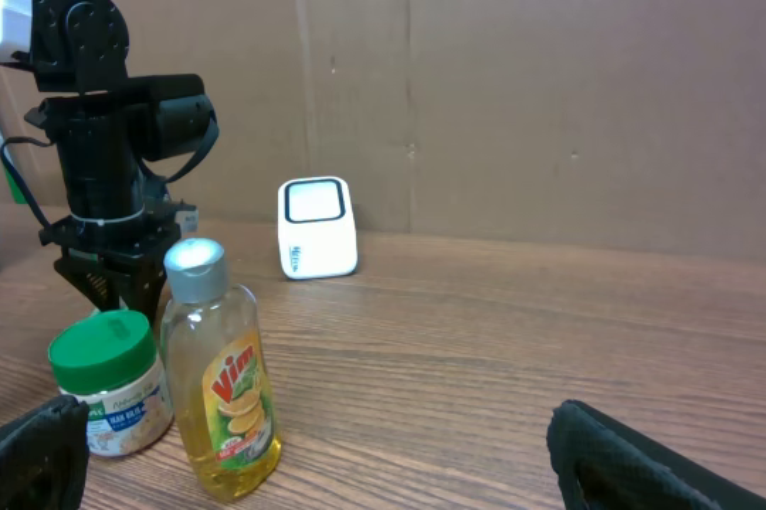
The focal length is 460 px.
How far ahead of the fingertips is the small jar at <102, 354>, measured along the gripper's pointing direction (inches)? 6.7 inches
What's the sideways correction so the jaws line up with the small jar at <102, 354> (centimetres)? left 14.9 centimetres
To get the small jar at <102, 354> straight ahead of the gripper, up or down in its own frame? down
